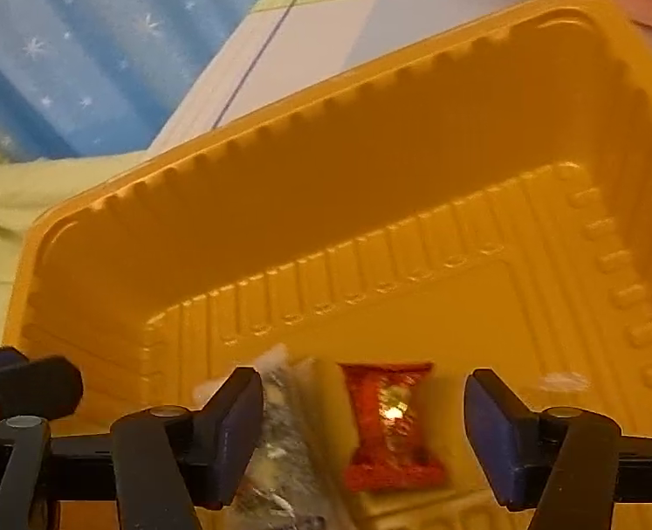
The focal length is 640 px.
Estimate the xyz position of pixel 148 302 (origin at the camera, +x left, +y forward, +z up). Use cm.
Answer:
(8.8, 31.7, -1.9)

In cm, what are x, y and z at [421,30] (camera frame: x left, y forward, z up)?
(-5.8, 38.7, 14.5)

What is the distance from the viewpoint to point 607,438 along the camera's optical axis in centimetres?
8.7

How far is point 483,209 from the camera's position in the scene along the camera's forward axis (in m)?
0.27

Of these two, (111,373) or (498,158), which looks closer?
(498,158)

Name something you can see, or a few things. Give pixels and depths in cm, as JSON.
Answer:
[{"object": "tray", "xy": [452, 77], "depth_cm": 24.2}, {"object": "red candy", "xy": [391, 435], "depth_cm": 21.5}, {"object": "packet", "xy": [282, 474], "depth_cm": 21.7}]

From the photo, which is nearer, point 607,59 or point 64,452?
point 64,452

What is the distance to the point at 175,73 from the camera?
78.3 centimetres

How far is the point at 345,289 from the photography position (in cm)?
28.1

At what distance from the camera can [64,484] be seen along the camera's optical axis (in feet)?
0.28

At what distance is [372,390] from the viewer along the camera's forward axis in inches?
8.89

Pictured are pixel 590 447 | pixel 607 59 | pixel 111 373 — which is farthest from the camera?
pixel 111 373

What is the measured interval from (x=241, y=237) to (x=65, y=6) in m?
0.72

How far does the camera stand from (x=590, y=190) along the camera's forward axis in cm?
25.4

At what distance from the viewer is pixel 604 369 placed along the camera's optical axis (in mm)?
212

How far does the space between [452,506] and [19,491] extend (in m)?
0.17

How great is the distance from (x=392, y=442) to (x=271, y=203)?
0.385 feet

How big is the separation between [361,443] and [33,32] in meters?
0.88
